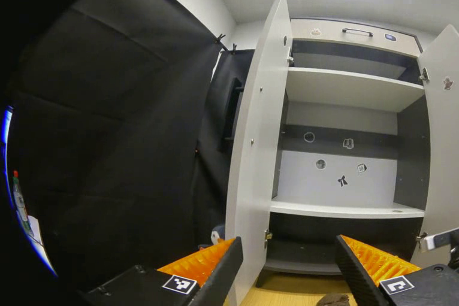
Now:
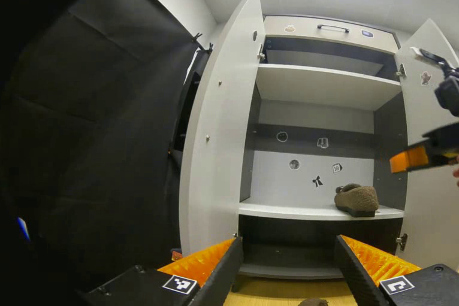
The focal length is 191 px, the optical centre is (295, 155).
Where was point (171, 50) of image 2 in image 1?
[195, 50]
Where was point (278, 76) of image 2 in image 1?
[307, 79]
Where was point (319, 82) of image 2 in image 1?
[346, 85]
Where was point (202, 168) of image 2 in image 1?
[247, 169]
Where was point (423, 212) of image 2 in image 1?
[442, 212]
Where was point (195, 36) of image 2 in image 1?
[218, 37]
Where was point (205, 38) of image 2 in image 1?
[227, 38]
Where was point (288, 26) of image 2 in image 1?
[314, 30]
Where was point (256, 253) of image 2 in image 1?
[281, 250]
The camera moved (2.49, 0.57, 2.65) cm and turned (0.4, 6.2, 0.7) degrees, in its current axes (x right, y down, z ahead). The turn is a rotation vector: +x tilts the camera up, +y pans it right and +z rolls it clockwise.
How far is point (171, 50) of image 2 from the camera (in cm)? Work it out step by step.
Match in image 1: (195, 50)
Lens distortion: too large to triangulate
Depth ~ 72.8 cm
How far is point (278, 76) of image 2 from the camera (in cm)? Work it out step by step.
Match in image 1: (307, 79)
Lens distortion: too large to triangulate
Depth ~ 55.3 cm
